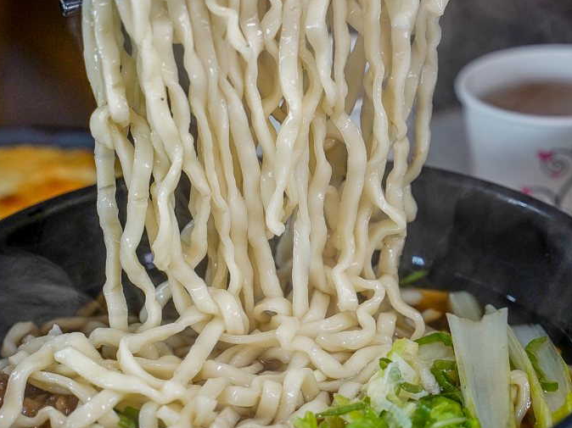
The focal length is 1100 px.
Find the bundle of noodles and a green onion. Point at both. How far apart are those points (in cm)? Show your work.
Bundle of noodles: pixel (246, 180), depth ≈ 30.7 cm
Green onion: pixel (536, 367), depth ≈ 30.3 cm
Difference in the image plane ≈ 9.5 cm
Depth difference = 30.7 − 30.3 = 0.4 cm
Straight-line distance = √(difference in the image plane² + depth difference²) = √(9.5² + 0.4²) = 9.5 cm
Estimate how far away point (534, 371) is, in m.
0.30
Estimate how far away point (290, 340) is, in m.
0.30
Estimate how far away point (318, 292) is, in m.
0.32
